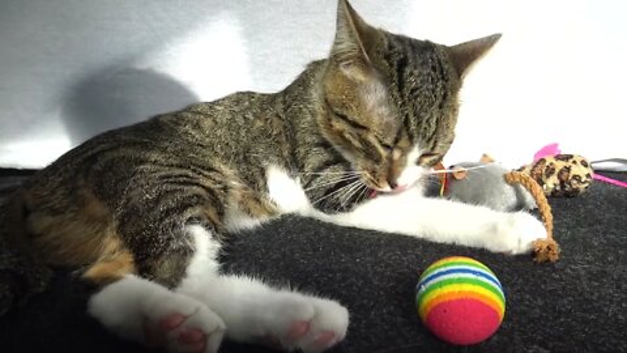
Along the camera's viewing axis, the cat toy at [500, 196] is 45.7 centimetres out.
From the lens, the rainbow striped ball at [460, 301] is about 33.1 centimetres away.
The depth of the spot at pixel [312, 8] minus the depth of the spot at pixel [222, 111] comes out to 14.7 centimetres.
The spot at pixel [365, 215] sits 43.5 centimetres from the camera.
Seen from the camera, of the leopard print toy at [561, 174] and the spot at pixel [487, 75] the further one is the spot at pixel [487, 75].
